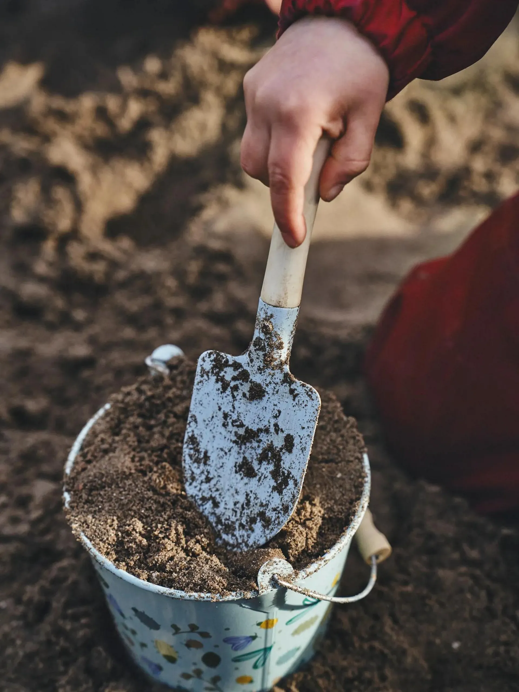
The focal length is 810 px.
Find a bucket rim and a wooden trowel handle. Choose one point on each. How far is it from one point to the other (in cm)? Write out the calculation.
Bucket rim: at (202, 594), depth ~ 33.0 cm
Wooden trowel handle: at (295, 257), depth ~ 34.4 cm
Offset across the image ~ 14.4 cm
Depth offset = 34.4 - 33.0 = 1.4 cm
Straight-line distance = sqrt(offset across the image**2 + depth offset**2) = sqrt(14.4**2 + 1.4**2) = 14.5 cm
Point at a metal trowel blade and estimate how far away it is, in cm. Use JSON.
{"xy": [249, 435], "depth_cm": 37.6}
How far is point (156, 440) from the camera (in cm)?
39.2
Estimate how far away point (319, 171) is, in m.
0.329
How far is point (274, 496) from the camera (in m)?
0.365
